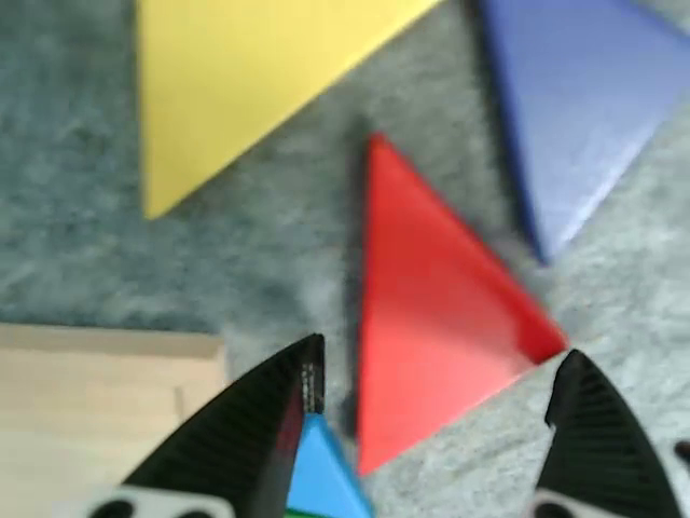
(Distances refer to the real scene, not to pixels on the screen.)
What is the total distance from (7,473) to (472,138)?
0.17m

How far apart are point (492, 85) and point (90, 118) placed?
0.260ft

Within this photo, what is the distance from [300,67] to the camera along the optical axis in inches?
3.30

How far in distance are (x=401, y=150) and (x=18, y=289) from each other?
0.10 meters

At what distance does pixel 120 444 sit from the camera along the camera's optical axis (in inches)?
5.57

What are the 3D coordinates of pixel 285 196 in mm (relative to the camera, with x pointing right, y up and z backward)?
(-16, 14, -105)

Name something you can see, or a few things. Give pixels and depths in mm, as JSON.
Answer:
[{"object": "yellow triangle", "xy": [249, 65], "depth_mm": 84}]

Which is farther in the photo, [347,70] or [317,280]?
[317,280]

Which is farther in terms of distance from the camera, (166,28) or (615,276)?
(615,276)

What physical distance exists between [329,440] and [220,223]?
6.8 cm

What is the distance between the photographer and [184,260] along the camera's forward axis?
0.11m

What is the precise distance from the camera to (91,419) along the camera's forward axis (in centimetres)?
13.6

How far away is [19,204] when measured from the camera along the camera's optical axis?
10.6 centimetres

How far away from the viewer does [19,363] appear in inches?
4.63

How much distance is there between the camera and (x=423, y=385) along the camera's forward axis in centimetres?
12.1

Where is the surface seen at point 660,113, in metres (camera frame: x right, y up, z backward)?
(0.054, 0.026, -0.087)

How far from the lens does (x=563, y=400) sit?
97mm
